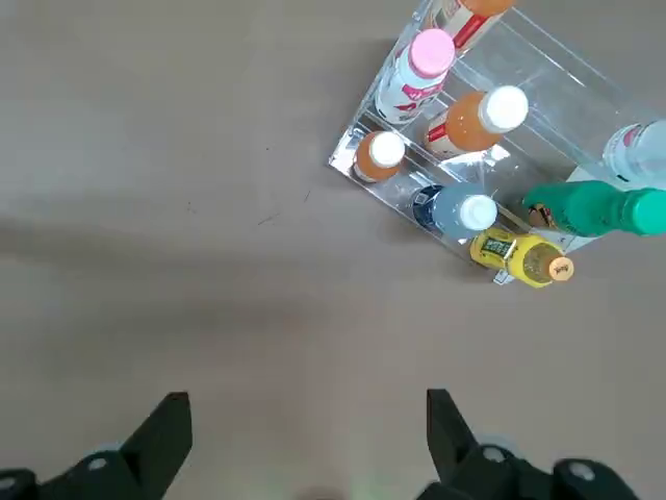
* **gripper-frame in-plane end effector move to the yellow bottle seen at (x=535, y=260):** 25 cm to the right and 1 cm up
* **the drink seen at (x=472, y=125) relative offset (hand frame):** 14 cm to the right, 15 cm up and 26 cm forward
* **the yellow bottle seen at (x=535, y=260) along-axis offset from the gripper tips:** 33 cm
